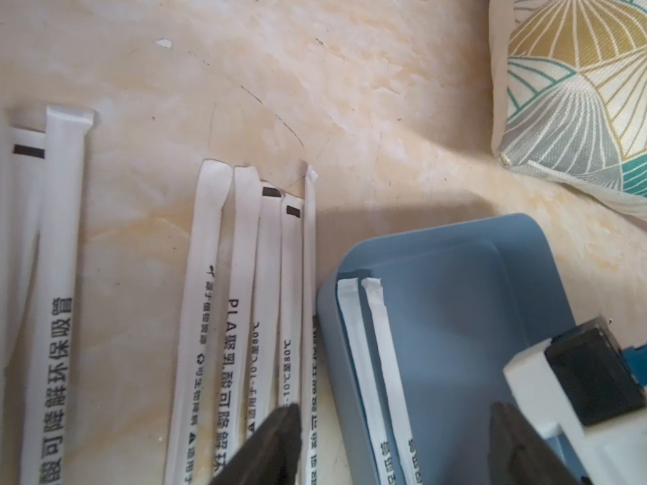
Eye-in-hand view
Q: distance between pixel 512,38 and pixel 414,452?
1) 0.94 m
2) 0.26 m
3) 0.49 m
2
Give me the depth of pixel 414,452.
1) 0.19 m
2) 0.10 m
1
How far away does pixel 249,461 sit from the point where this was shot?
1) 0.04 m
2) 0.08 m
2
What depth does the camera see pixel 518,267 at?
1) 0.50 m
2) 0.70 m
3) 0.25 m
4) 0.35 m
3
